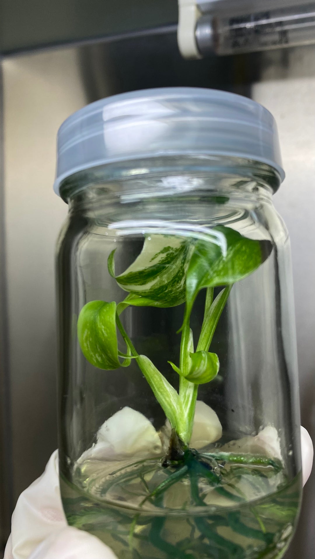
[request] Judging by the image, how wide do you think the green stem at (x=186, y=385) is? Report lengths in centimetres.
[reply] Maybe 0.6 cm.
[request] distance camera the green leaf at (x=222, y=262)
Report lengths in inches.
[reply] Depth: 6.5 in.
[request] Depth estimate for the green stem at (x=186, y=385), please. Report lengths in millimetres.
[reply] Roughly 180 mm from the viewpoint.
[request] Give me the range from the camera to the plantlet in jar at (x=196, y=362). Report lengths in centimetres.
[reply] Approximately 16.2 cm.
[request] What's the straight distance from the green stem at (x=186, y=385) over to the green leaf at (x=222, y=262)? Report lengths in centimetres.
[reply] Around 4.4 cm, point to point.
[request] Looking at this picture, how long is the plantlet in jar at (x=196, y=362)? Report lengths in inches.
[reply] I'd put the plantlet in jar at (x=196, y=362) at 4.1 in.
